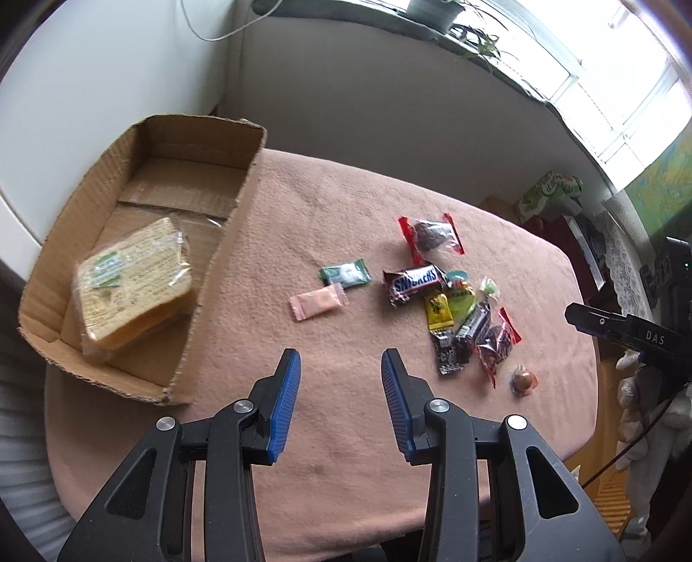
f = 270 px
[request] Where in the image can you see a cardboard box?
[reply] 208,277
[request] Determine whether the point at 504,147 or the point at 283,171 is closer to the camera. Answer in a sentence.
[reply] Pretty sure it's the point at 283,171.
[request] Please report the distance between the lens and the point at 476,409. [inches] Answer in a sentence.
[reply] It's about 9.1 inches away.
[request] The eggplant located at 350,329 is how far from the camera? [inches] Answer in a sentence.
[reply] I'd need a view that shows the eggplant, and this one doesn't.
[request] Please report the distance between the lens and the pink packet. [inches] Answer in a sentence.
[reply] It's 9.0 inches away.
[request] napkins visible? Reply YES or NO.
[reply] NO.
